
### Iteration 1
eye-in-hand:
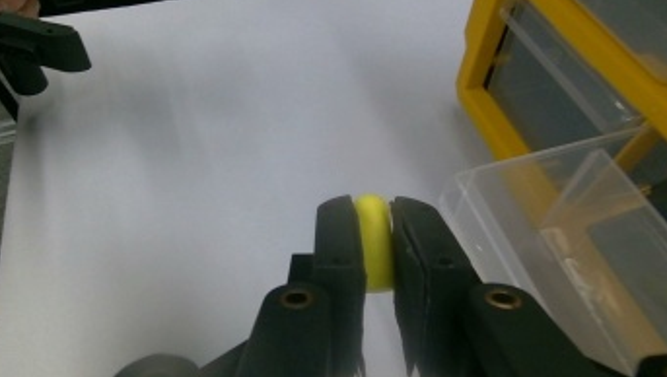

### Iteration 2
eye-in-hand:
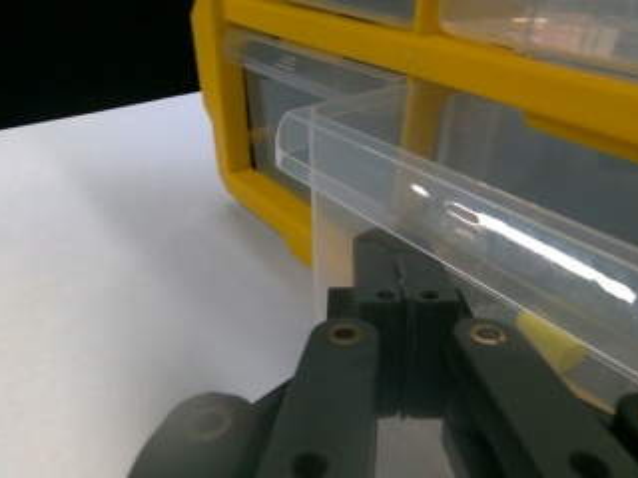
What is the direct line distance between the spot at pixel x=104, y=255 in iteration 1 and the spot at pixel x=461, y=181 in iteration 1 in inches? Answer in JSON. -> {"result_in": 8.9}
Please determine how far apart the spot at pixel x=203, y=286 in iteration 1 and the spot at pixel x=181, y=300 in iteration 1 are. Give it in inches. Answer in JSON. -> {"result_in": 0.6}
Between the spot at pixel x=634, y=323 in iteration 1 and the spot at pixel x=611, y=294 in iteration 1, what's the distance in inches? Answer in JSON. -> {"result_in": 0.7}
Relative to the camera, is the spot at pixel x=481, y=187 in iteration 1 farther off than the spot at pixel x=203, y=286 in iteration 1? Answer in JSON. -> {"result": false}
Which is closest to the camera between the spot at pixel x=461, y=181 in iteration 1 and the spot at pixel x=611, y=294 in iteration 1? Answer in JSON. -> {"result": "spot at pixel x=461, y=181 in iteration 1"}
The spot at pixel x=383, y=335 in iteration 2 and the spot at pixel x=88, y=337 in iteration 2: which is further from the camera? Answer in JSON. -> {"result": "spot at pixel x=88, y=337 in iteration 2"}
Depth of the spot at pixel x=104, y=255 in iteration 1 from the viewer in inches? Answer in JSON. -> {"result_in": 10.6}
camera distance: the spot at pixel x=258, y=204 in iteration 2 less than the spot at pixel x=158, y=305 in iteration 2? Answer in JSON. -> {"result": false}
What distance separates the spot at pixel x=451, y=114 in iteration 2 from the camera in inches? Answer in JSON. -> {"result_in": 5.6}
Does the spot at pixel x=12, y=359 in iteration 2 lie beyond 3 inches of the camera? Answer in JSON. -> {"result": true}
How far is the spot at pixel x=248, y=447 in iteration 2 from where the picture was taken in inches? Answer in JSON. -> {"result_in": 2.1}
